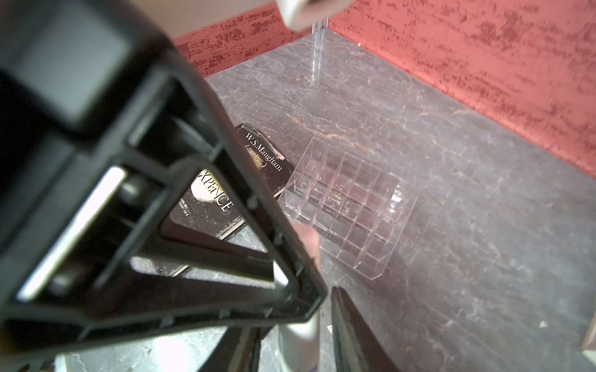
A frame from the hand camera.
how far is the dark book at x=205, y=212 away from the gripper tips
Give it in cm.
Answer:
About 22.3 centimeters
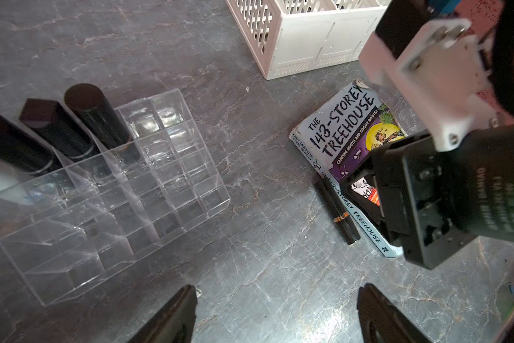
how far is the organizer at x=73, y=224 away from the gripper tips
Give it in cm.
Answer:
About 21.0 centimeters
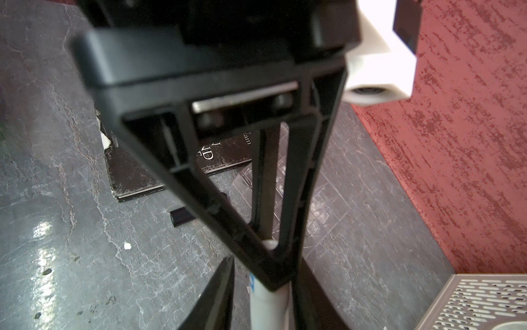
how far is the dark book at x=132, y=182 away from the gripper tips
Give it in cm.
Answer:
About 20.3 centimeters
